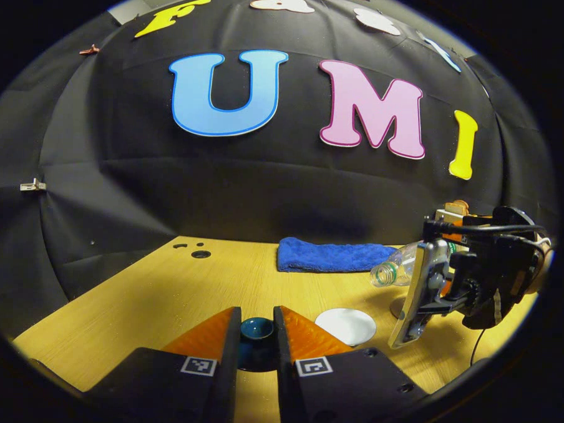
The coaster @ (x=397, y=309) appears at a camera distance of 26.5 centimeters.
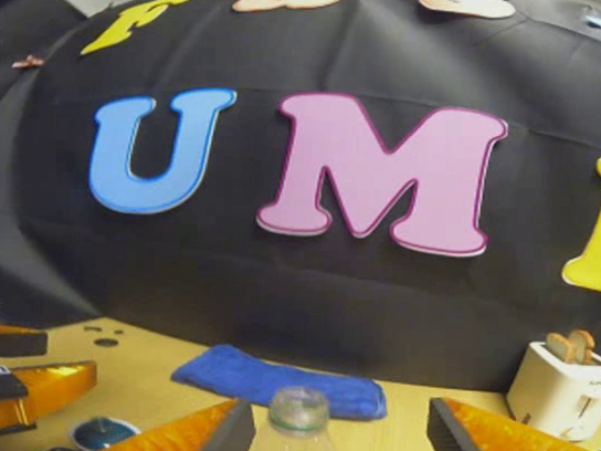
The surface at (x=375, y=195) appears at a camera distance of 61.9 centimeters.
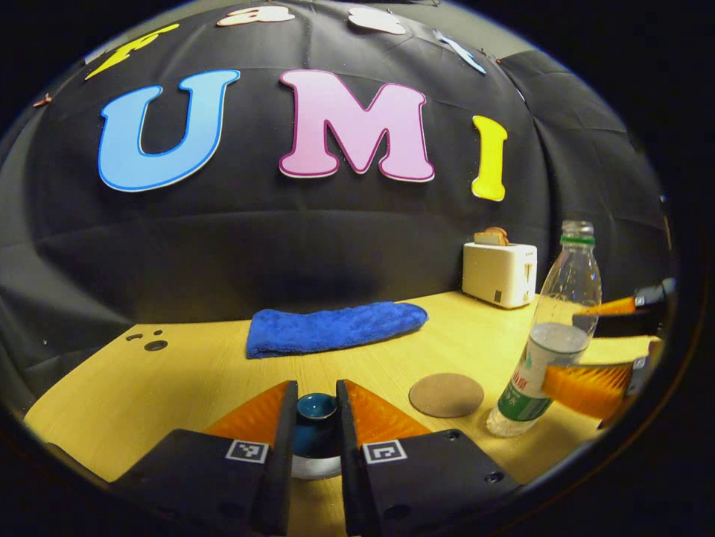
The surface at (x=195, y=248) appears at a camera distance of 36.7 centimeters.
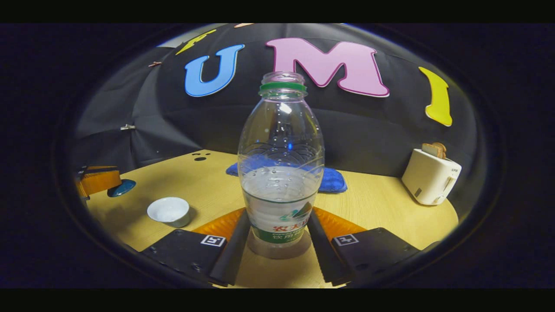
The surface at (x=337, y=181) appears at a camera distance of 33.9 centimeters.
